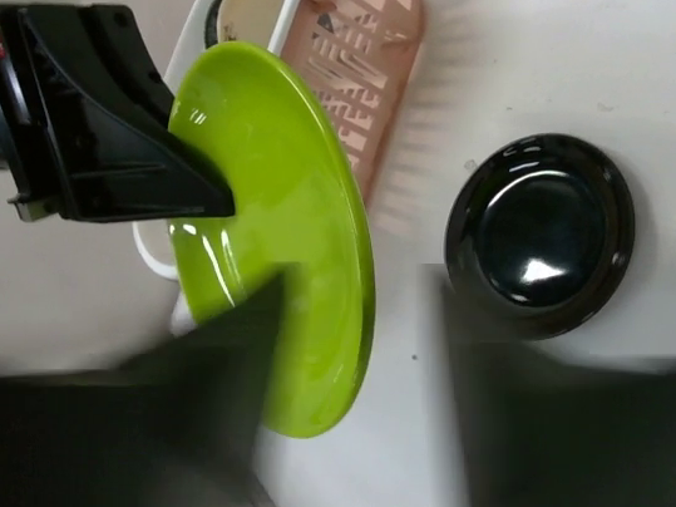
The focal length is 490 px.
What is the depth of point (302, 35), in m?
0.416
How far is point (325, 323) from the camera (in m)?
0.177
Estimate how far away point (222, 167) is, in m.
0.221
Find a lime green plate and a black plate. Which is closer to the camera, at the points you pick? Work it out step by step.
Lime green plate: pixel (245, 109), depth ≈ 19.5 cm
Black plate: pixel (539, 231), depth ≈ 35.2 cm
Depths: 19.5 < 35.2
Answer: lime green plate
